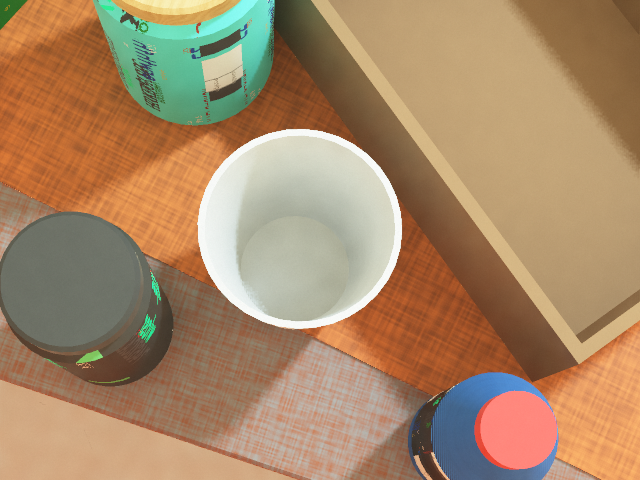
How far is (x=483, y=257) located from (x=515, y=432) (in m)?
0.111

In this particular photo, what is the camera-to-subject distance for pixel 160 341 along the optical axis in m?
0.538

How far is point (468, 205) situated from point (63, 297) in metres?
0.183

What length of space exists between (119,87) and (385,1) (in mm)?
152

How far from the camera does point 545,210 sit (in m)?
0.601

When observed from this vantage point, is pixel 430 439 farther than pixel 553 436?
Yes

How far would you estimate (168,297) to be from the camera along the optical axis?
0.587m

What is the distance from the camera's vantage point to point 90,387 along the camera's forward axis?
57.5 cm

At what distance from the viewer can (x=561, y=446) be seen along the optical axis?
578 millimetres

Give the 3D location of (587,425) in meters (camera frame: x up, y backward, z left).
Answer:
(-0.095, -0.581, -0.137)

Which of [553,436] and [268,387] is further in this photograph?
[268,387]

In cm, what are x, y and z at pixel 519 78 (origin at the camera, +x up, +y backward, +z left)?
(8.7, -61.6, -10.8)

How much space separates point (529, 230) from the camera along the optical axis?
59.8cm

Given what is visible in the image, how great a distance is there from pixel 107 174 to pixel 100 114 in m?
0.033

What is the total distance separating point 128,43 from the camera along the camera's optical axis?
505mm

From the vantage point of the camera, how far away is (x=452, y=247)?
0.565 m

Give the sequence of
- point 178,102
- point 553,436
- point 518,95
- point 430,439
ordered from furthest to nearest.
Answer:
1. point 518,95
2. point 178,102
3. point 430,439
4. point 553,436
